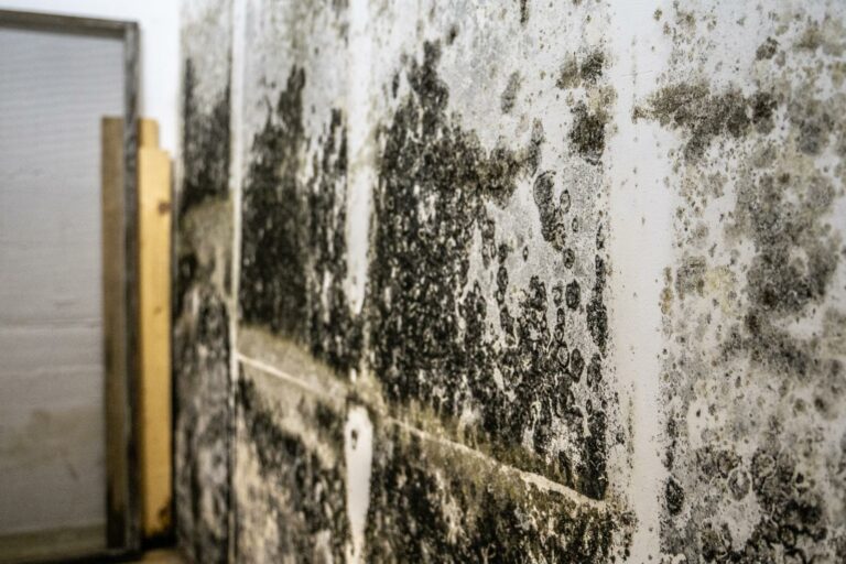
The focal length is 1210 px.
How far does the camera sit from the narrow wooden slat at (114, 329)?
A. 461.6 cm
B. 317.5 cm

B. 317.5 cm

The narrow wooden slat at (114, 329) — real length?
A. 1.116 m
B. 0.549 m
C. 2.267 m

A. 1.116 m

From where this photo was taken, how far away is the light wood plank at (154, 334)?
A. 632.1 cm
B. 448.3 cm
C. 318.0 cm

C. 318.0 cm

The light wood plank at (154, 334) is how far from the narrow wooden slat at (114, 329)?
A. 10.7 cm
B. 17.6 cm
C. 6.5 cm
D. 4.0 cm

A. 10.7 cm

